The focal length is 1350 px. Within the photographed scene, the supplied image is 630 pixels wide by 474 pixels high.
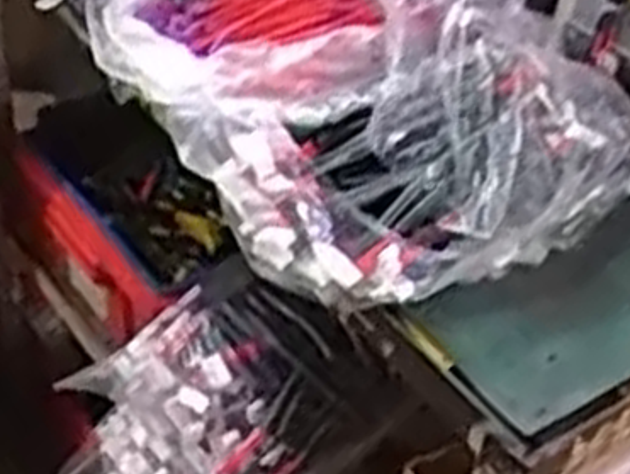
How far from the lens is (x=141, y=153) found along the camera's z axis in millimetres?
1453

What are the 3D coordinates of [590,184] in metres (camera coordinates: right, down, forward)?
(0.193, -0.037, 0.964)

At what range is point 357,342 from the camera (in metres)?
1.162

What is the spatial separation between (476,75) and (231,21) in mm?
254

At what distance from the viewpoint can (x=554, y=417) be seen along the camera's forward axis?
2.847ft

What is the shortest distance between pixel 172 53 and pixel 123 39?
4.3 centimetres

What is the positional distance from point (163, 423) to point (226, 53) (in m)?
0.334

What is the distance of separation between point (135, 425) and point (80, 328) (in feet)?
0.877

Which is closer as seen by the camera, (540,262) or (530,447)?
(530,447)

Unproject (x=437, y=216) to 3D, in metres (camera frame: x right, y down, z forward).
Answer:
(0.081, -0.014, 0.907)

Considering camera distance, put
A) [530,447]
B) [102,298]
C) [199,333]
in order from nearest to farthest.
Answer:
1. [530,447]
2. [199,333]
3. [102,298]

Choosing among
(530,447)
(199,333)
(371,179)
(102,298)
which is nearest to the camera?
(530,447)

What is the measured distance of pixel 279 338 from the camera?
1144 millimetres

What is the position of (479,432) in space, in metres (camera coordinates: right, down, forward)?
(0.102, 0.121, 0.850)

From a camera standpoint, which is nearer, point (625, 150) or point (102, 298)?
point (625, 150)

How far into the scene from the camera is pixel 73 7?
1086mm

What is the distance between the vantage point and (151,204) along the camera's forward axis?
1.373m

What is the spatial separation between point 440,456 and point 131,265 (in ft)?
1.170

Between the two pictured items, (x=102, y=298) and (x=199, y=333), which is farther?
(x=102, y=298)

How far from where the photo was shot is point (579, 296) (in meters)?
0.936

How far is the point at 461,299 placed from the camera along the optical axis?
956 mm

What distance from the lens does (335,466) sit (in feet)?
3.964

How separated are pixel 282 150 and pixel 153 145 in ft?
1.889
